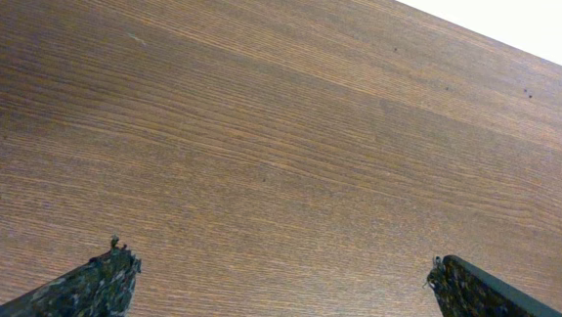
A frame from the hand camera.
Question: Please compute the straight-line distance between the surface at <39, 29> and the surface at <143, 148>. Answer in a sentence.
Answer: Going straight from the surface at <39, 29> to the surface at <143, 148> covers 12.8 cm.

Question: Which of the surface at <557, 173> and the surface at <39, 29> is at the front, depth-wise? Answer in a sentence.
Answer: Of the surface at <557, 173> and the surface at <39, 29>, the one in front from the camera's view is the surface at <39, 29>.

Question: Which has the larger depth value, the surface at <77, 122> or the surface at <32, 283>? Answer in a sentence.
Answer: Of the pair the surface at <77, 122> and the surface at <32, 283>, the one farther out is the surface at <77, 122>.

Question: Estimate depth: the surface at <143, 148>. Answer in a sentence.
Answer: The image puts the surface at <143, 148> at a depth of 24.9 cm.

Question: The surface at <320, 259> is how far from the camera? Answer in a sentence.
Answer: The z-distance from the camera to the surface at <320, 259> is 25.8 cm.

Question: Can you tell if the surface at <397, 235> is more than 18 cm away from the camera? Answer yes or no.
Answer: yes

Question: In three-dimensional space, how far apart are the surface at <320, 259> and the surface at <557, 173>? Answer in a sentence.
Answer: Measured point to point, the surface at <320, 259> and the surface at <557, 173> are 32.8 cm apart.

